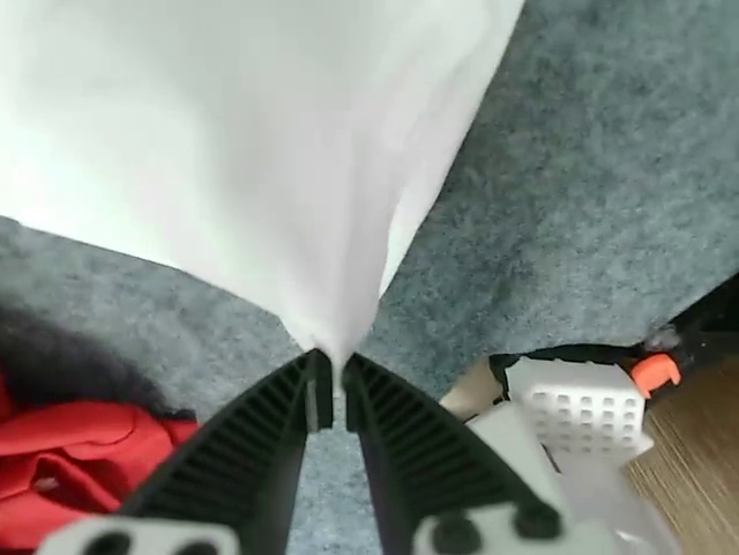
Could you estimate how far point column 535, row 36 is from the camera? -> 5.5 inches
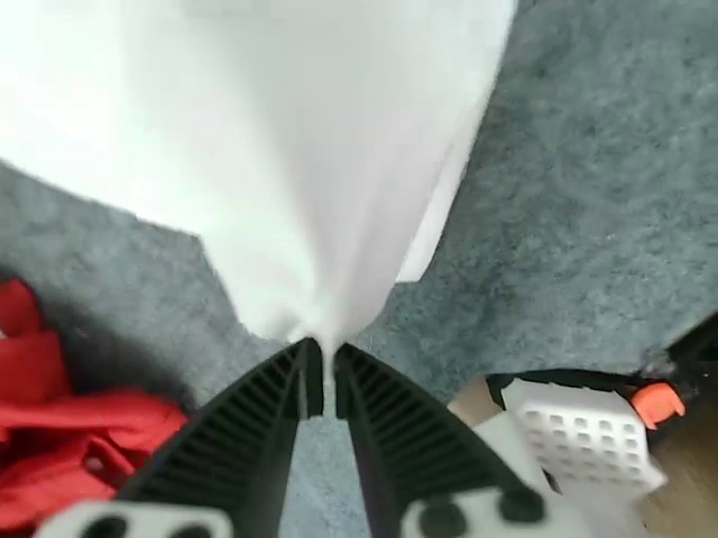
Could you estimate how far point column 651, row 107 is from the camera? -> 6.8 inches
